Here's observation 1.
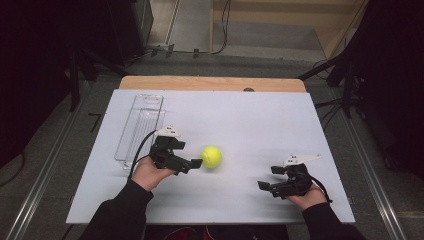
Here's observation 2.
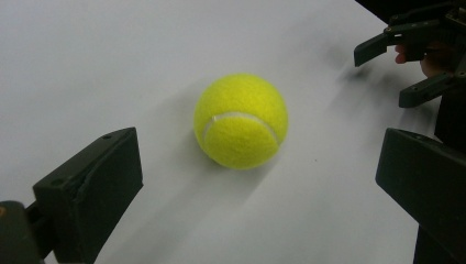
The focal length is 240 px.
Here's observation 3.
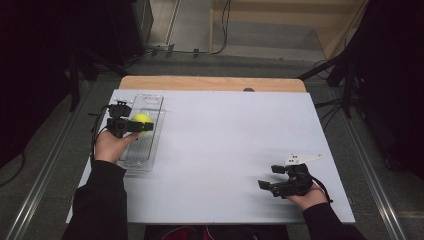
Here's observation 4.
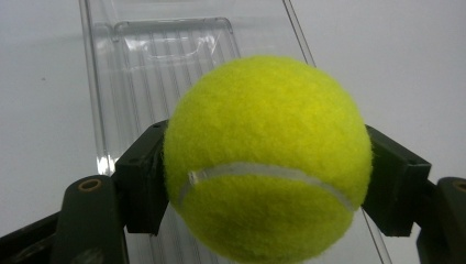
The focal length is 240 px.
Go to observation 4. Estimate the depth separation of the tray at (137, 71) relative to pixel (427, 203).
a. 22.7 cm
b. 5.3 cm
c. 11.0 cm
c
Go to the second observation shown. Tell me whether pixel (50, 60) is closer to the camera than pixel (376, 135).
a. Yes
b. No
a
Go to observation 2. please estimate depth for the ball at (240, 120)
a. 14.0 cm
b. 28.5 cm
a
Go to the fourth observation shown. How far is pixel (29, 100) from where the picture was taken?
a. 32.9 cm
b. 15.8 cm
b
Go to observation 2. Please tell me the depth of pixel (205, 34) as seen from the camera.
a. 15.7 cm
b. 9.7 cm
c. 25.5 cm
c
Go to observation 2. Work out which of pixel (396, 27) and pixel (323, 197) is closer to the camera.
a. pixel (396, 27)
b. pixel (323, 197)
b
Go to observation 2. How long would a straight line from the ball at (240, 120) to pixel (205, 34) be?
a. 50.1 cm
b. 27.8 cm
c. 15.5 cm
c
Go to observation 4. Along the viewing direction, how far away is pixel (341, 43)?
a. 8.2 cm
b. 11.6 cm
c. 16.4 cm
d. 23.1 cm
d
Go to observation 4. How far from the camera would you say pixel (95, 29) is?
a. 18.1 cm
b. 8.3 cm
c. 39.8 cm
a
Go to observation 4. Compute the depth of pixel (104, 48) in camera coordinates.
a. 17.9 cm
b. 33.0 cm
a
